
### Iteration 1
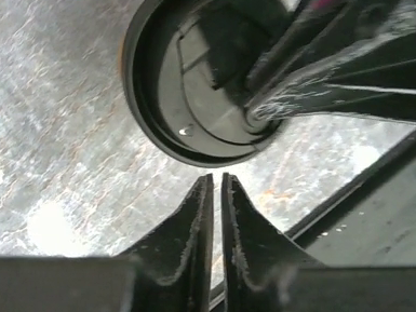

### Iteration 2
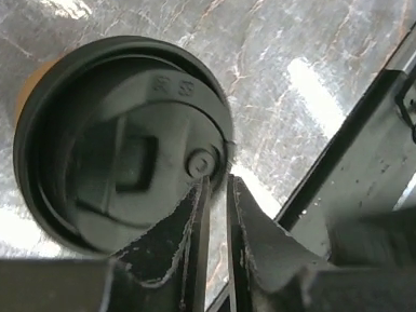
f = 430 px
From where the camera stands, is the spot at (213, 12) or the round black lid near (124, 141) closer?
round black lid near (124, 141)
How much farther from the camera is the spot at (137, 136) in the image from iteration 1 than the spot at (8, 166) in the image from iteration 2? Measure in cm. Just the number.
5.0
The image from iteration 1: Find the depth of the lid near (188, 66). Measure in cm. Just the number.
16.7
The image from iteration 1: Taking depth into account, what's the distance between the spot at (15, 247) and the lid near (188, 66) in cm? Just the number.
17.8
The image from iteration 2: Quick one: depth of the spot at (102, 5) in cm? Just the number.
23.2
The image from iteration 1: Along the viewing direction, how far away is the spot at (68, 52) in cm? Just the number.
25.1
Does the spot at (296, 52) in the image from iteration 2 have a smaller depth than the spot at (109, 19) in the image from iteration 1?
no
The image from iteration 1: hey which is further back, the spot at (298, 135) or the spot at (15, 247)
spot at (298, 135)
